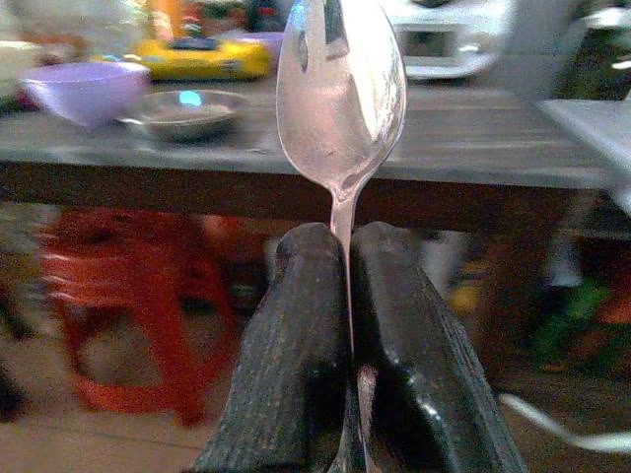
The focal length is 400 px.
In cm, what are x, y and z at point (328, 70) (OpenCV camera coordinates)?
(0.5, -4.8, 12.1)

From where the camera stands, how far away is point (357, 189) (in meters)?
0.114

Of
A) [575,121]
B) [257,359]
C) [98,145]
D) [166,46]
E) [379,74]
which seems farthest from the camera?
[166,46]

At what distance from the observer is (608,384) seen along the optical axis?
957 mm

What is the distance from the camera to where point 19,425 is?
2.985ft

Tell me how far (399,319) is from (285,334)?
0.018 metres

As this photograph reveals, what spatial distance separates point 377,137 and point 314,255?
52 mm

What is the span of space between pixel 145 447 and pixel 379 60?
990 mm

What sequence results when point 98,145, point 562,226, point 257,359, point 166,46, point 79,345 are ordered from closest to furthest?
1. point 257,359
2. point 562,226
3. point 98,145
4. point 166,46
5. point 79,345

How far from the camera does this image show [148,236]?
2.654 feet

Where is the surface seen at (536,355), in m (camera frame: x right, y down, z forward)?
(0.517, 0.291, 0.913)

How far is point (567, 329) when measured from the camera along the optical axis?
33.79 inches

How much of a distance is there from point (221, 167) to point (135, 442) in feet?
2.468

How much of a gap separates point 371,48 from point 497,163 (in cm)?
34.8

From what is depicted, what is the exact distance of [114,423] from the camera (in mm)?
909

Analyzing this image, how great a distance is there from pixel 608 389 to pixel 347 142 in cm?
115.9

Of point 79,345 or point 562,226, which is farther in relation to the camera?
point 79,345

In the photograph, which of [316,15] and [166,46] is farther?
[166,46]

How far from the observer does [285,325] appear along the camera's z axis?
62 millimetres

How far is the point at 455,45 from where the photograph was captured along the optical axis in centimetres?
69.9

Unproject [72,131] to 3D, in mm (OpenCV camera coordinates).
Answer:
(-310, -126, 509)

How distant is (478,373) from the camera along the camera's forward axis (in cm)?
6.0

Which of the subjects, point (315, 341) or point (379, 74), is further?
point (379, 74)
